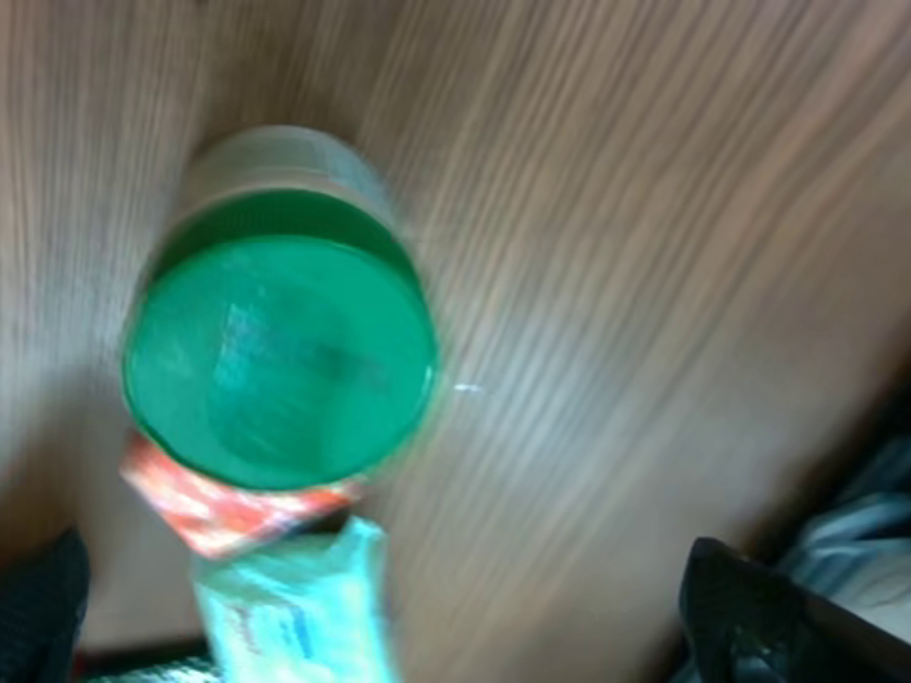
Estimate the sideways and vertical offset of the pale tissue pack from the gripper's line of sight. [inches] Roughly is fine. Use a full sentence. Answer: To center the pale tissue pack on the tool axis, the gripper moves 2 inches left and 5 inches down.
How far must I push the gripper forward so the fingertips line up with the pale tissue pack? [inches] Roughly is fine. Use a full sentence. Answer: In the pointing direction, the distance still to close between the jaws and the pale tissue pack is 5 inches.
